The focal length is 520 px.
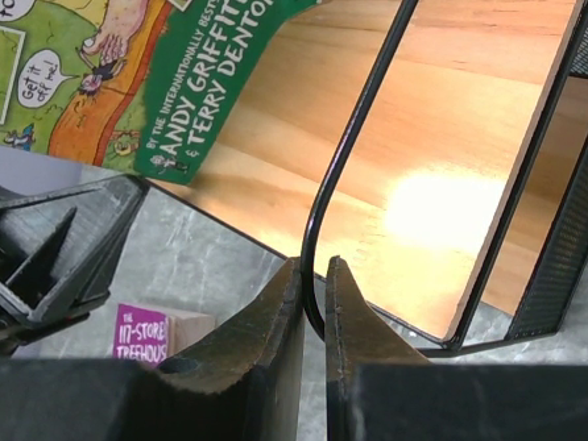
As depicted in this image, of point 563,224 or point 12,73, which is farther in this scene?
point 563,224

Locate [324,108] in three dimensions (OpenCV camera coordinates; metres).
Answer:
(0.014, -0.050, 0.230)

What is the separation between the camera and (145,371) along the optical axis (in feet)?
0.121

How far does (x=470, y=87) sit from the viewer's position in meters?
0.186

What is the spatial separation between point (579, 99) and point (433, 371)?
32.3 cm

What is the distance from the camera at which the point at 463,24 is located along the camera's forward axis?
19.1 centimetres

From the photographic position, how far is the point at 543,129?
174 mm

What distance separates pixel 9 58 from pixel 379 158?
0.145m

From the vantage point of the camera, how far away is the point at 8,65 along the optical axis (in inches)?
7.90

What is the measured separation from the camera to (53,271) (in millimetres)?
272

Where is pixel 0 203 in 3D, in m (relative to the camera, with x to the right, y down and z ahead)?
(-0.147, -0.009, 0.270)

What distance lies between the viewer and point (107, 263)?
286 mm

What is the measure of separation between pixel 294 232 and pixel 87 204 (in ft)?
0.356

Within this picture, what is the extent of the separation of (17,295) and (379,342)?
232 mm

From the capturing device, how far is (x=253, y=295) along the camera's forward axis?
47.5 centimetres

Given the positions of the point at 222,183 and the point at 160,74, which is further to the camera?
the point at 222,183

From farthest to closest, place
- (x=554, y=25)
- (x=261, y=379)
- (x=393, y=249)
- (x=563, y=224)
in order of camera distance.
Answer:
(x=563, y=224) > (x=393, y=249) > (x=554, y=25) > (x=261, y=379)

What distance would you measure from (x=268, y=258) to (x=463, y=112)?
0.304 meters

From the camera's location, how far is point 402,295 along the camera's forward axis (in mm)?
194

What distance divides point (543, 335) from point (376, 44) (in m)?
0.199

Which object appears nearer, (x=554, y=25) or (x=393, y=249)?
(x=554, y=25)

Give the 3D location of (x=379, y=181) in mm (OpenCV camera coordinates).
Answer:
(34, -16, 207)

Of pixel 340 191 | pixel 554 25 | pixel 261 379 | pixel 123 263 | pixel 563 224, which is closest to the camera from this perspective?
pixel 261 379
